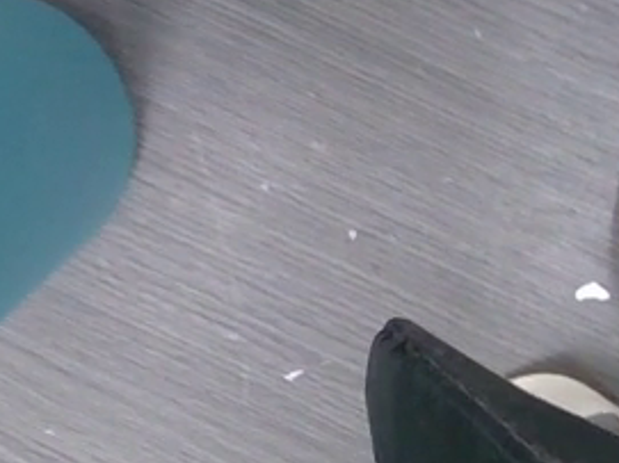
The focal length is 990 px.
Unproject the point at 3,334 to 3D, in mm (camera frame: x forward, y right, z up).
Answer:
(364, -117, -39)

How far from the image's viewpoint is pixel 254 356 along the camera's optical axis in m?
0.36

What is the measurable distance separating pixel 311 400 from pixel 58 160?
0.15 metres

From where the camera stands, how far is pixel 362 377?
14.42 inches

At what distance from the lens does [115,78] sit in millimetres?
326

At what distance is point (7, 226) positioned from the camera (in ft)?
0.73

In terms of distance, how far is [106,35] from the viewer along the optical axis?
0.33 m

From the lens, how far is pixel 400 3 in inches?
12.90

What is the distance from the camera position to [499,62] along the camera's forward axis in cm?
33.3

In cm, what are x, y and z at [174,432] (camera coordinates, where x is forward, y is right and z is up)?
(37.5, -5.2, -7.7)

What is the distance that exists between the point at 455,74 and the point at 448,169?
3.2cm

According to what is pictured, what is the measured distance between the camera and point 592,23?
329 millimetres

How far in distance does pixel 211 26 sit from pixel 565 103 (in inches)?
4.63

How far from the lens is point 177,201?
348 millimetres

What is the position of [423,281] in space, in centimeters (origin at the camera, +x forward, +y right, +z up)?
(35.5, 3.8, -1.7)

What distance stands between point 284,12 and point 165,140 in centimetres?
5.9
